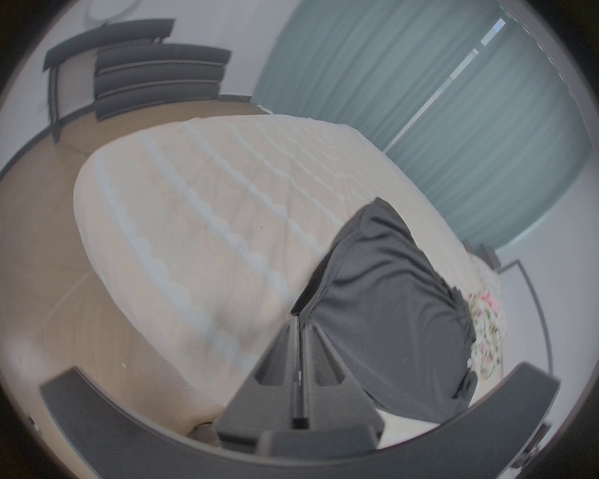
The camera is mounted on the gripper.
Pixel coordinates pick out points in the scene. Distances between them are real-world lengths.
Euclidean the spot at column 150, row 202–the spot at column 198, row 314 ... 13.0 centimeters
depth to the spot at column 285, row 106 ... 149.7 centimeters
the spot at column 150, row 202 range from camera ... 13.5 centimeters
